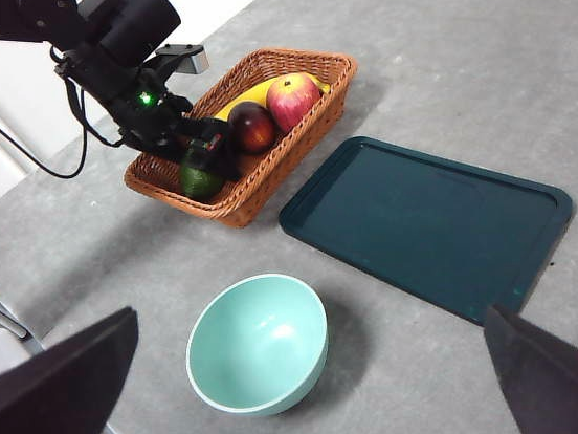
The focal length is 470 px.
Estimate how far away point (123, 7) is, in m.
0.44
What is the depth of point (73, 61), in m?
0.44
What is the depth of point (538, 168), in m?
0.49
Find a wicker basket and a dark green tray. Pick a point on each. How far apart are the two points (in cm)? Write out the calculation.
Wicker basket: at (152, 176), depth ~ 60.8 cm
Dark green tray: at (462, 235), depth ~ 45.9 cm
Difference across the image ~ 35.7 cm
Depth difference = 60.8 - 45.9 = 14.9 cm
Straight-line distance = sqrt(difference across the image**2 + depth difference**2) = sqrt(35.7**2 + 14.9**2) = 38.7 cm
